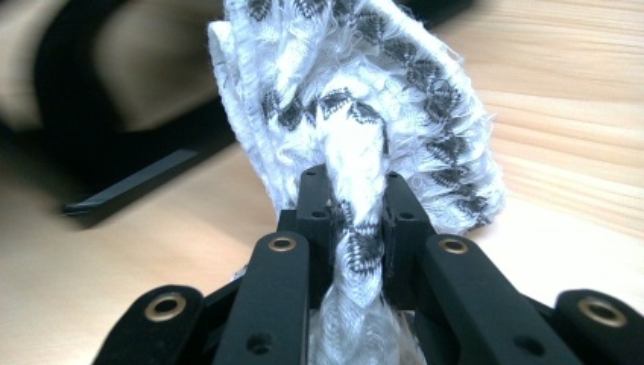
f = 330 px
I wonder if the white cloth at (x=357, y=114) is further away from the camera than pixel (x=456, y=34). no
